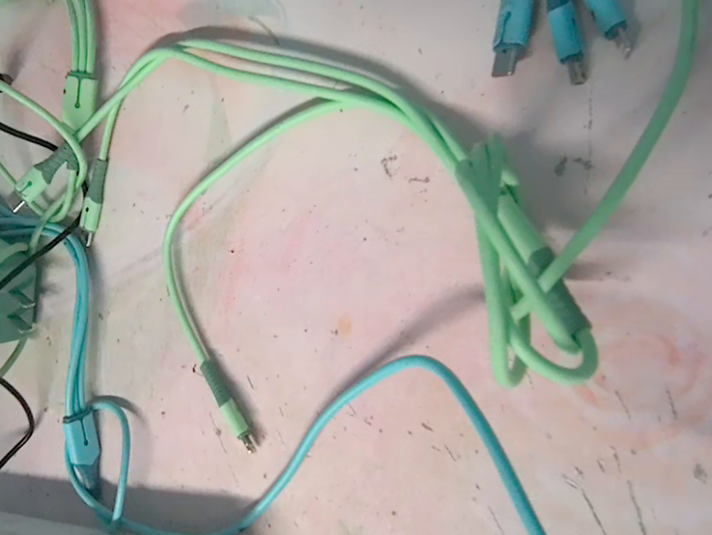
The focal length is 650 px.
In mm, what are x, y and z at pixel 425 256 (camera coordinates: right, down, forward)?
(20, -3, 226)

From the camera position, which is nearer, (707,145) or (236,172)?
(707,145)

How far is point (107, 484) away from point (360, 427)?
0.139 metres

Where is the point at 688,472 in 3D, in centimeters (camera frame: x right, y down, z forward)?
(8.4, 5.1, 19.7)

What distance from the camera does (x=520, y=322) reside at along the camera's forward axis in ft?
0.519

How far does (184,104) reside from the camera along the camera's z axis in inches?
10.62

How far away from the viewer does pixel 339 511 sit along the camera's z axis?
24.1cm

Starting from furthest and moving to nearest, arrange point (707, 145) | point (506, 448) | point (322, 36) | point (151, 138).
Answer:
point (151, 138)
point (322, 36)
point (506, 448)
point (707, 145)

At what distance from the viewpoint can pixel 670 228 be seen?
197 millimetres

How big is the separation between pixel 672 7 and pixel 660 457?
0.112m

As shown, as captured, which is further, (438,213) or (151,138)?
(151,138)

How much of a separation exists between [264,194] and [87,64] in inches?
4.29

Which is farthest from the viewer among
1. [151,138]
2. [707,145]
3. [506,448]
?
[151,138]

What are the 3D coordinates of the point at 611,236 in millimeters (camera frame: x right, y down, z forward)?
(68, -8, 203)

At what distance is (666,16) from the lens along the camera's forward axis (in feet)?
0.645

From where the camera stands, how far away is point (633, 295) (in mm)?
201

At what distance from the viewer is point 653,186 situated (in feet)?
0.651

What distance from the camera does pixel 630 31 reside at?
19.9 centimetres

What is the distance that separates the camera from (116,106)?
11.14 inches

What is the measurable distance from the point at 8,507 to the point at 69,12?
0.820 ft

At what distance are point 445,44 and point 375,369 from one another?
0.331ft

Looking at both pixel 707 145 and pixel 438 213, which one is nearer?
pixel 707 145

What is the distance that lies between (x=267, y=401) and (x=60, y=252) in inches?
5.37
